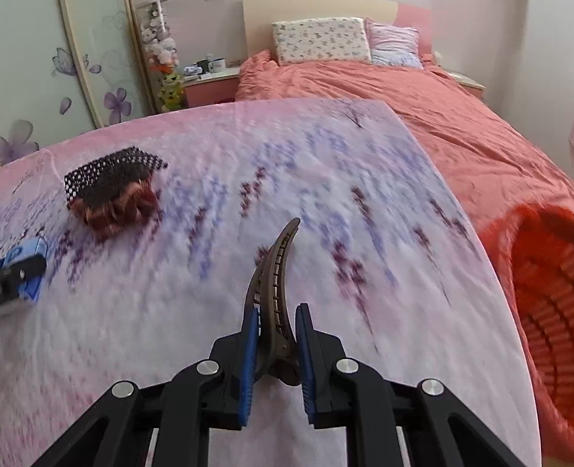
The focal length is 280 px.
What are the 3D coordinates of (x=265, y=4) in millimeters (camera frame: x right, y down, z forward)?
(-144, -1722, 1577)

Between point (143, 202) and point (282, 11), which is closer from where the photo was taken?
point (143, 202)

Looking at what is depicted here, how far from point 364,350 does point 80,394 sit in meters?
0.173

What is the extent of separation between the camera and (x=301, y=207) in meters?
0.221

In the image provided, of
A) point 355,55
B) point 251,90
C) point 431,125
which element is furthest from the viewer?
point 355,55

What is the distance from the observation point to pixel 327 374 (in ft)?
0.237

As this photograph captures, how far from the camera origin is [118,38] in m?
1.417

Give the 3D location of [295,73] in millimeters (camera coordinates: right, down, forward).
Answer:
(59, -973, 1507)

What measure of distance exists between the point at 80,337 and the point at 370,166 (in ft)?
0.942

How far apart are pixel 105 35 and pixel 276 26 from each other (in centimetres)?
121.4

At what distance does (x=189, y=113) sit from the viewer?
405mm

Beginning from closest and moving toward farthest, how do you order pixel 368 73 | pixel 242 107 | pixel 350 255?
pixel 350 255 < pixel 242 107 < pixel 368 73

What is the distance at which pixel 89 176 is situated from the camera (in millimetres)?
217

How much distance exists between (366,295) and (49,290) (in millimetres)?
249

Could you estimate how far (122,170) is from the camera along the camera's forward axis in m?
0.218

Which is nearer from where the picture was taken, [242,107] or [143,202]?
[143,202]

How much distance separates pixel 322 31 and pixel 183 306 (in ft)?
6.973

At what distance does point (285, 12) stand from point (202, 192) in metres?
2.131

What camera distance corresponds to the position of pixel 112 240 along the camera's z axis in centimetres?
20.6

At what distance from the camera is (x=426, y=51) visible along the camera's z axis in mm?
1785

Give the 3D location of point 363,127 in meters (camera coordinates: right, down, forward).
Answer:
(0.098, -0.135, 0.330)

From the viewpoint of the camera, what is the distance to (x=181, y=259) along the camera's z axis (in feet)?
0.622

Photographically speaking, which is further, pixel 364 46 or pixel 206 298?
pixel 364 46
